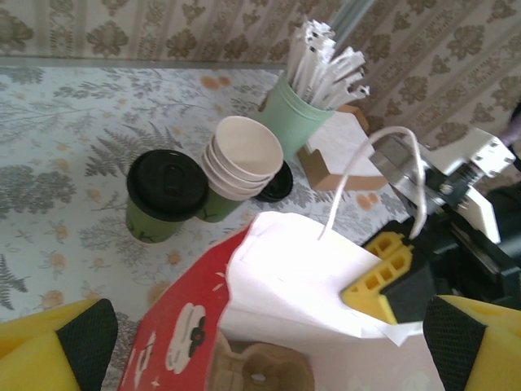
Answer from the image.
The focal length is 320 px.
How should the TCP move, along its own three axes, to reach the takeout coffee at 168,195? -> It's 0.099m left, 0.068m down and 0.218m forward in the gripper's frame.
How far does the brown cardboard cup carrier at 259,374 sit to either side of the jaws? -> Estimate: 0.007m left.
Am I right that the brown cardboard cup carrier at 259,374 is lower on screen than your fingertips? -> Yes.
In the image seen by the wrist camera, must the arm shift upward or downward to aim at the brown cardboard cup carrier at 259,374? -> Camera frame says down.
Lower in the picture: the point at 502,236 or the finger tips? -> The finger tips are lower in the picture.
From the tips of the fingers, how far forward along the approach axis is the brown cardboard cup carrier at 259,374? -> About 0.176m along the axis.
